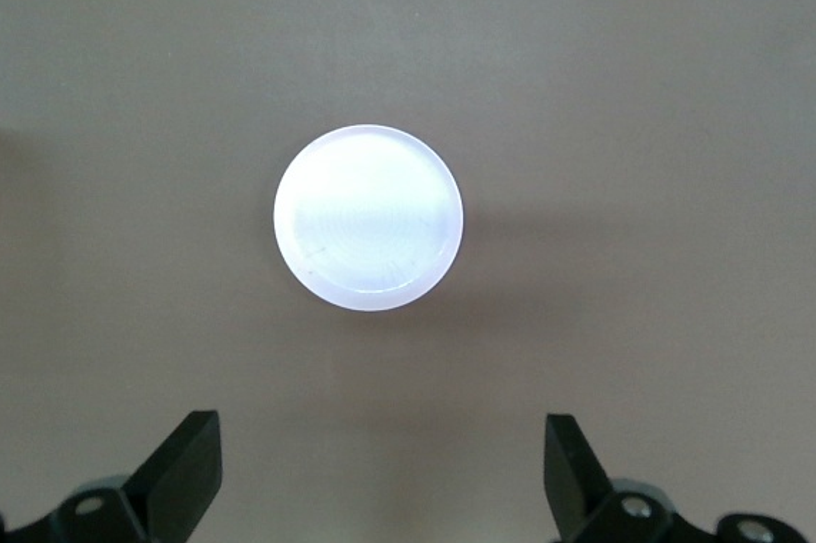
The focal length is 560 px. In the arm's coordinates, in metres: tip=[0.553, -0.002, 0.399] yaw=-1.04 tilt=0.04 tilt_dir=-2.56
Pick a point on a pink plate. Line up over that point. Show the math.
Pink plate: at (369, 217)
Where the gripper would land: (409, 226)
Gap right in the picture ≈ -0.039 m
Gap up in the picture ≈ 0.009 m
Picture right, in the arm's axes = (cos(yaw), sin(yaw)) = (cos(-1.04), sin(-1.04)) = (0.506, -0.862)
Picture up, in the arm's axes = (-sin(yaw), cos(yaw)) = (0.862, 0.506)
Move = gap right · picture right + gap up · picture up = -0.039 · (0.506, -0.862) + 0.009 · (0.862, 0.506) = (-0.012, 0.038) m
Target = tip + move = (0.553, -0.002) + (-0.012, 0.038) = (0.541, 0.036) m
Distance to move = √((-0.012)² + 0.038²) = 0.040 m
Lined up already (within 0.02 m)? 0.040 ≥ 0.02, so no
